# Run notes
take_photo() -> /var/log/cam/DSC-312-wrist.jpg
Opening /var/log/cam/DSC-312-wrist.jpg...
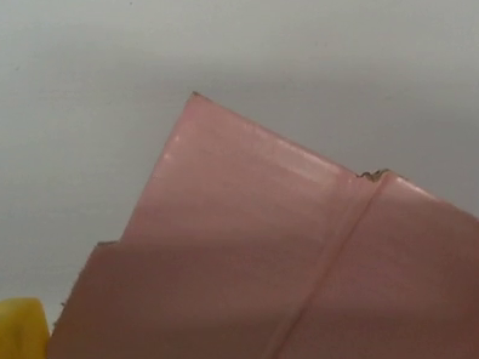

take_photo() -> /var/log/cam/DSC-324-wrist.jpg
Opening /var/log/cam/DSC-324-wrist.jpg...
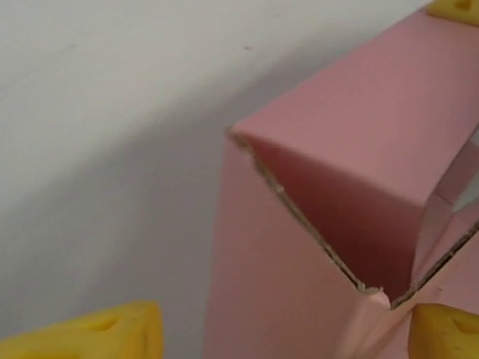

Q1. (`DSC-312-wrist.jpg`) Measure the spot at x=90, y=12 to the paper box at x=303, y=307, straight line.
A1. 20.0 cm

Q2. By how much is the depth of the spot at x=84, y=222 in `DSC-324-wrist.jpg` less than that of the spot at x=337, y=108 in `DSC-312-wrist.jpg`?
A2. 4.3 cm

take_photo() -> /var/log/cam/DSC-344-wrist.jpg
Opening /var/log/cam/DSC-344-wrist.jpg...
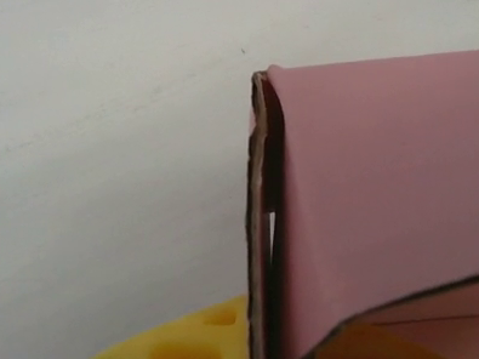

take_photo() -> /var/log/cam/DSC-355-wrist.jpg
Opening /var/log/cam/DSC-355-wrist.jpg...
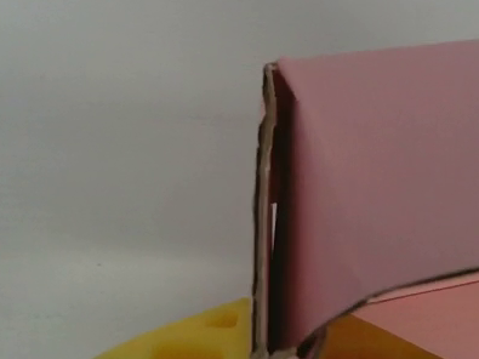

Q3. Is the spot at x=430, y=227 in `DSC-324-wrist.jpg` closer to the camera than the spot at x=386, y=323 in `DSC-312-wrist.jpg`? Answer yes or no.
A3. no

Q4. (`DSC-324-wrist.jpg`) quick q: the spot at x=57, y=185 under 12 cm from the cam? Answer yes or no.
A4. no

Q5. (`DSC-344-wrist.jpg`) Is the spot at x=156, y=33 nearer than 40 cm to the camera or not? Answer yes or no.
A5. yes

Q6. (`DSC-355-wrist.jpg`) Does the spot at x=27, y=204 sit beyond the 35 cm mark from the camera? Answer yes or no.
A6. no

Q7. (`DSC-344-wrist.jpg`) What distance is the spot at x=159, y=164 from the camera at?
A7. 18.6 cm

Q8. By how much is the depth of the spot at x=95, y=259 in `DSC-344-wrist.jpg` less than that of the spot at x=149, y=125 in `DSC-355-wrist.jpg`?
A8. 8.7 cm

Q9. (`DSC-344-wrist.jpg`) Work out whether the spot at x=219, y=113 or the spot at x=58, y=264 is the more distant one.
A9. the spot at x=219, y=113

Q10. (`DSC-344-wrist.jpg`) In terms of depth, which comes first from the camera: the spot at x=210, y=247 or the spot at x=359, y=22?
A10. the spot at x=210, y=247

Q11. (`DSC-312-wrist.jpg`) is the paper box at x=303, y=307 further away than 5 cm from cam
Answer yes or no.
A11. yes

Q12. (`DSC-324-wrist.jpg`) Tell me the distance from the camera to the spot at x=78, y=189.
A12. 19.6 cm

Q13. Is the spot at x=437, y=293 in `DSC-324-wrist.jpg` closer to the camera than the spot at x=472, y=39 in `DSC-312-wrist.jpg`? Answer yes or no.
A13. yes

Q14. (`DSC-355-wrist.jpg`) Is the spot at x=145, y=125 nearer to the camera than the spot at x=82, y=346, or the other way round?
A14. the spot at x=82, y=346

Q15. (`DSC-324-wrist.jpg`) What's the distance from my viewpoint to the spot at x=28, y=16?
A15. 24.7 cm

